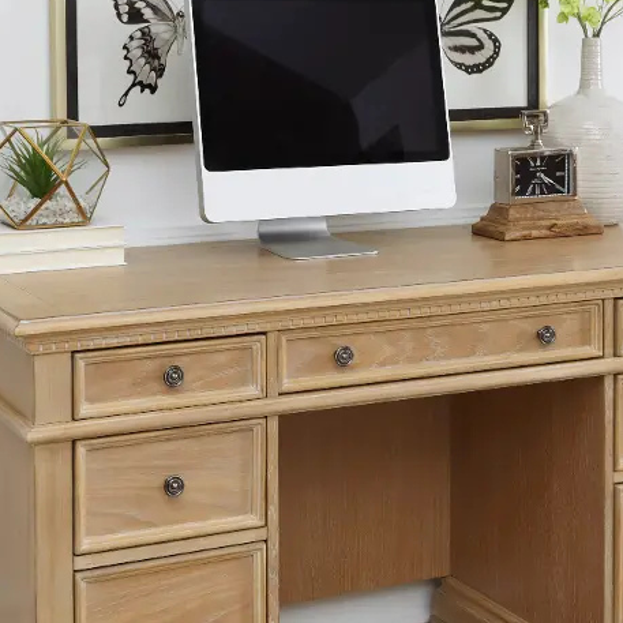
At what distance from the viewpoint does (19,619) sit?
210 centimetres

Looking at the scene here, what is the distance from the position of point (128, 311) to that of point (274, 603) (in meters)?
0.50

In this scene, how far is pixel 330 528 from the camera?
276cm

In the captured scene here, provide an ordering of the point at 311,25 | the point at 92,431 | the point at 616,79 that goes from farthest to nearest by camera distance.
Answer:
the point at 616,79, the point at 311,25, the point at 92,431

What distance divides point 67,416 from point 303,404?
1.12 feet

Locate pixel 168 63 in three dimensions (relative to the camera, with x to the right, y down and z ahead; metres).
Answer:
(-0.24, -0.42, 2.57)

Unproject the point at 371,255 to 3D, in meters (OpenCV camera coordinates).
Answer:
(0.10, -0.09, 2.44)

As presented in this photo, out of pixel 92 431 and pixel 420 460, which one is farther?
pixel 420 460

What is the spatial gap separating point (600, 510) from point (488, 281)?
47 cm

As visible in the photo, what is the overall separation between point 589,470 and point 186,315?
31.4 inches

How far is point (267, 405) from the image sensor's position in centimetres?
210

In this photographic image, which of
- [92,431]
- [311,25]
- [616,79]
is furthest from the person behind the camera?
[616,79]

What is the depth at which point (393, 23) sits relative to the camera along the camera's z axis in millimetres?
2536

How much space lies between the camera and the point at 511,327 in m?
2.26

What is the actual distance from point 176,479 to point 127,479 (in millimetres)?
70

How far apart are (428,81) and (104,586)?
3.42 ft

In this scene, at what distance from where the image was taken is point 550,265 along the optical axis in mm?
2337

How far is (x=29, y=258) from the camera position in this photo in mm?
2281

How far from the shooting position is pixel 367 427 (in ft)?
9.06

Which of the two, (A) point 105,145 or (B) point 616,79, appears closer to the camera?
(A) point 105,145

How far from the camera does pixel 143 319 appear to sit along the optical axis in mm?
1988

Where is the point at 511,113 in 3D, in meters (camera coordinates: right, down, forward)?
(0.38, -0.38, 2.86)
